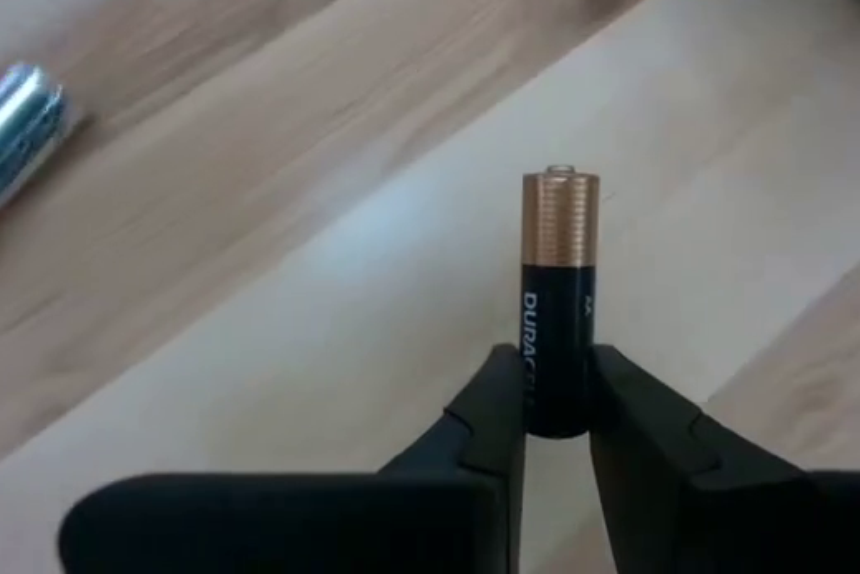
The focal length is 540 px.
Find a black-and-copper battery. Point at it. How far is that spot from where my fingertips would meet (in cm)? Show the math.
Where the fingertips would meet: at (551, 375), depth ~ 11.0 cm
Black-and-copper battery: at (559, 191), depth ~ 9.3 cm
Ahead = object depth - fingertip depth = 9.3 - 11.0 = -1.7 cm
Right of the fingertips ~ 0.0 cm
Down from the fingertips ~ -3.5 cm
Straight-line distance = sqrt(ahead**2 + right**2 + down**2) = sqrt((-1.7)**2 + 0.0**2 + (-3.5)**2) = 3.9 cm
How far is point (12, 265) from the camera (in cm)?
11.4
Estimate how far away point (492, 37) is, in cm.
12.7
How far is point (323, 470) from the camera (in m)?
0.117
